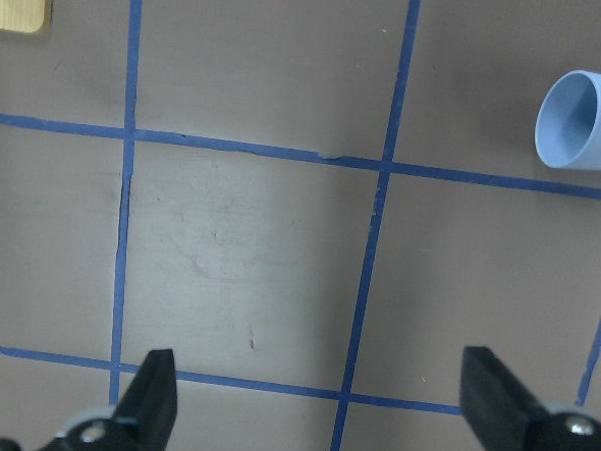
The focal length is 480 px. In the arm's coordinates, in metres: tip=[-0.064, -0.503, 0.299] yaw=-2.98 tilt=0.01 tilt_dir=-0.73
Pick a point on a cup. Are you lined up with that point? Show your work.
Cup: at (567, 127)
Going straight down, the gripper lands at: (304, 221)
Offset right in the image ≈ 0.231 m
Offset up in the image ≈ 0.082 m
Image right, in the arm's axes = (cos(yaw), sin(yaw)) = (cos(-2.98), sin(-2.98)) = (-0.987, -0.161)
Image up, in the arm's axes = (-sin(yaw), cos(yaw)) = (0.161, -0.987)
Move = offset right · image right + offset up · image up = 0.231 · (-0.987, -0.161) + 0.082 · (0.161, -0.987) = (-0.215, -0.118) m
Goal = tip + move = (-0.064, -0.503) + (-0.215, -0.118) = (-0.279, -0.621) m
Length of the move = √((-0.215)² + (-0.118)²) = 0.245 m
Lined up (within 0.02 m)? 0.245 ≥ 0.02, so no
